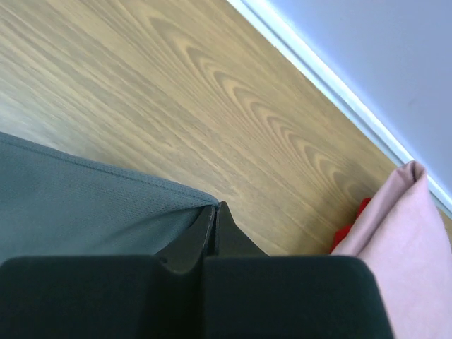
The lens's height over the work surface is 0.217 m.
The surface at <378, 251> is 0.064 m above the work surface.
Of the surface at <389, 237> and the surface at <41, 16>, the surface at <389, 237> is higher.
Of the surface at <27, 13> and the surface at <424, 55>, the surface at <27, 13> is lower.
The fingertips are 0.075 m off the work surface.
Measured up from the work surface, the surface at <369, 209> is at 0.049 m.
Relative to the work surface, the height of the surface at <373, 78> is 0.024 m.
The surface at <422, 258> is 0.064 m above the work surface.
